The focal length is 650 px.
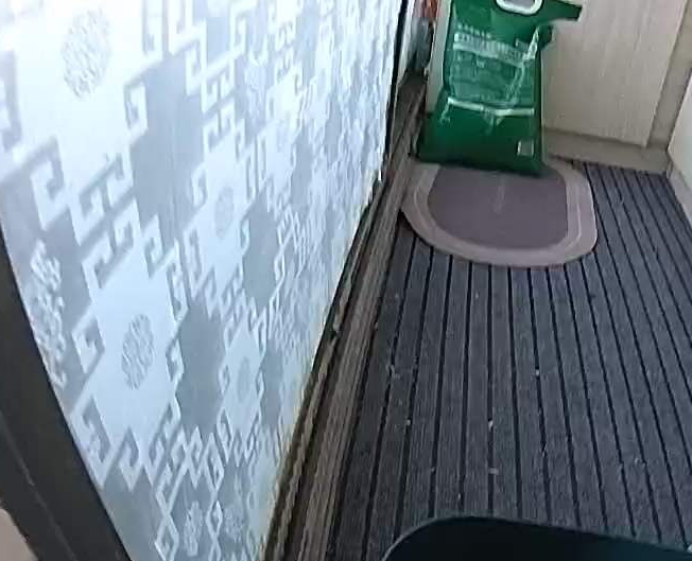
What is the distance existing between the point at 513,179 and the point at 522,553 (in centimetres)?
111.5

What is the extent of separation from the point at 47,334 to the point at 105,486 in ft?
0.229

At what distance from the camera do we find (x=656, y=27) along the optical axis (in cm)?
126.7

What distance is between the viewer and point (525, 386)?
2.728 ft

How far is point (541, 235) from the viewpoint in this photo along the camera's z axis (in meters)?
1.164

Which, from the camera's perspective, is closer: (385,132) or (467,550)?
(467,550)

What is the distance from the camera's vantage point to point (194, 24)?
258 millimetres

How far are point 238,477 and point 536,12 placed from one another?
4.025 feet

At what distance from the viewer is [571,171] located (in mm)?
1427

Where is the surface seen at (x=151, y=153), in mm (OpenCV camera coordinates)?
(-77, -51, 243)

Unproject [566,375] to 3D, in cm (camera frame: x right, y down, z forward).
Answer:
(30.0, 12.8, 84.9)

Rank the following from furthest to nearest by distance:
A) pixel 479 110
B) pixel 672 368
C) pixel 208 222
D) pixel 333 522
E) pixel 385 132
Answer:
pixel 479 110 → pixel 385 132 → pixel 672 368 → pixel 333 522 → pixel 208 222

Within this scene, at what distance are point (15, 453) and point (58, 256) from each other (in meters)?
0.068

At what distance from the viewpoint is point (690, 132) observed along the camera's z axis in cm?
128.2

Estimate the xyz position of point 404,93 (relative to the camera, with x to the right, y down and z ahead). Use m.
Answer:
(0.111, -0.418, 1.419)

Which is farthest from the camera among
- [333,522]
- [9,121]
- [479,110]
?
[479,110]

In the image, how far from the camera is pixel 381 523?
25.93 inches

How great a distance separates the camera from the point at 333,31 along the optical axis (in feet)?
1.724

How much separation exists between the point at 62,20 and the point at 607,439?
764mm

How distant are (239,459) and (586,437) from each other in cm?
51.0

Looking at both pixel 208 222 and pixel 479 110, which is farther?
pixel 479 110

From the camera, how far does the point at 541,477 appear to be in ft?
2.304
